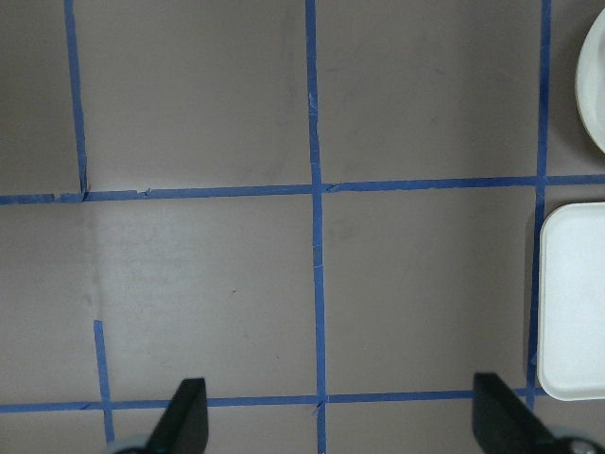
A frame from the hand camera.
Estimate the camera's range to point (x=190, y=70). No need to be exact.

Looks like 45 cm.

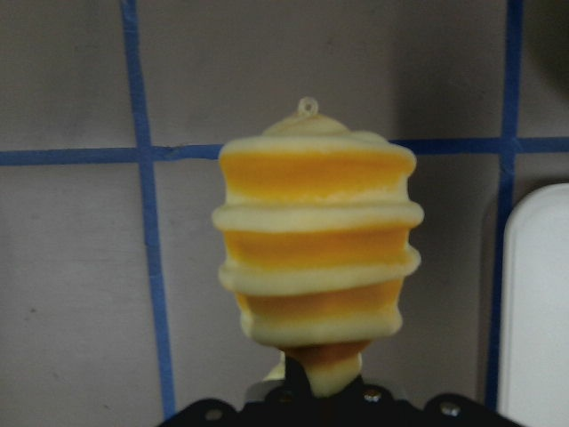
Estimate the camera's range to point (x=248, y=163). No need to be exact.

Looks like 12 cm.

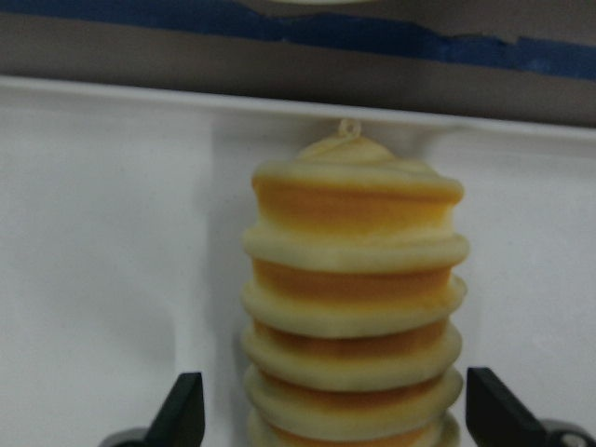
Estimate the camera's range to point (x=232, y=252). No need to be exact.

Looks like 15 cm.

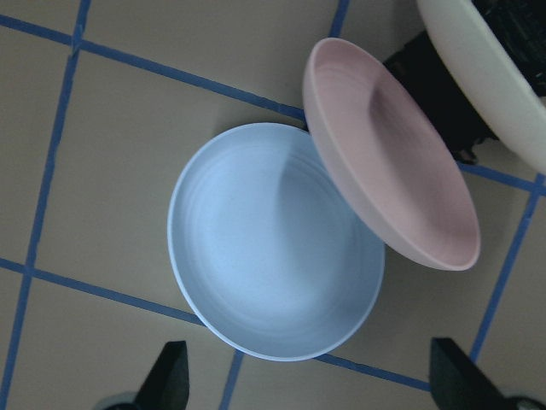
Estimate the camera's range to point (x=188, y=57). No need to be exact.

Looks like 39 cm.

